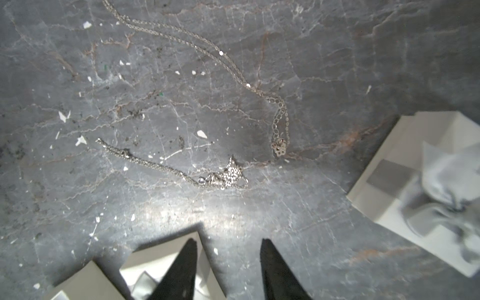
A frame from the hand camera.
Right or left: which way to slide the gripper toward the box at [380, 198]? right
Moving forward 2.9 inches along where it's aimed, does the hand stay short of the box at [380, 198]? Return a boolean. false
